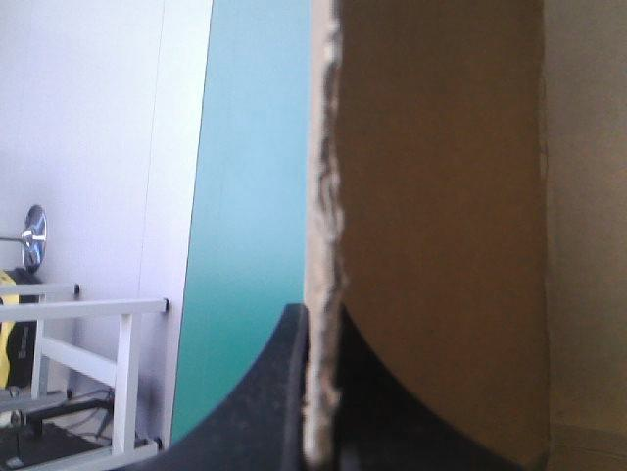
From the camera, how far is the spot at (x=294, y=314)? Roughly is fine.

Roughly 11 centimetres

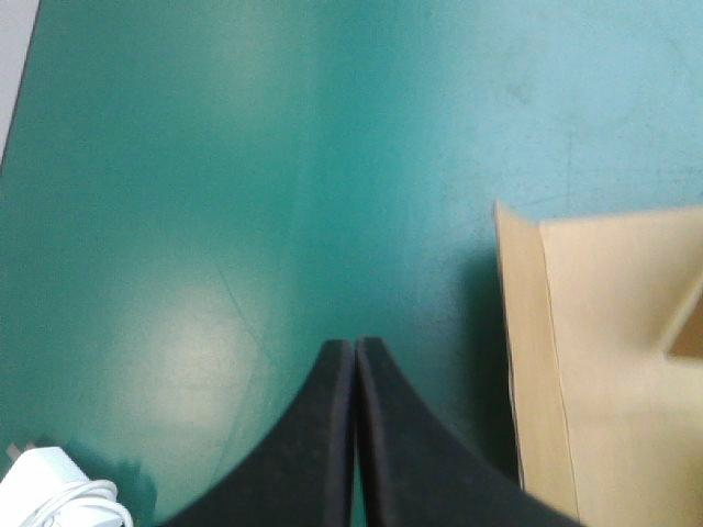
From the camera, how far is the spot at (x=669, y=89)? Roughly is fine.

Roughly 30 centimetres

